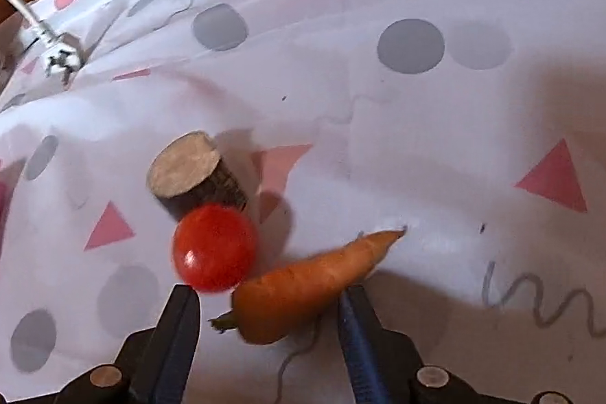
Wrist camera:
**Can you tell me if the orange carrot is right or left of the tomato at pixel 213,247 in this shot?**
right

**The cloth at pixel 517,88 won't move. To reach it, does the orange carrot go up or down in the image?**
up

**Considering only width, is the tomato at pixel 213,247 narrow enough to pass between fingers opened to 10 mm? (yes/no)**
No.

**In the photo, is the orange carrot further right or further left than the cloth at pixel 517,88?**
left

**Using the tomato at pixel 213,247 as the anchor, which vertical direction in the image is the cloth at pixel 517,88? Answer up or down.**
up

